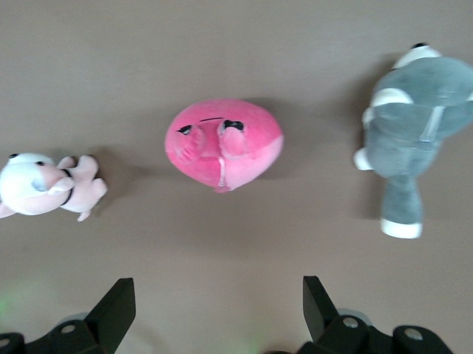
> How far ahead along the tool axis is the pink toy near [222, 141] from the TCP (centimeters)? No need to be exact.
21 centimetres
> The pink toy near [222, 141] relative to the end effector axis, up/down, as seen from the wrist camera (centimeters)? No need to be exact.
up by 8 centimetres
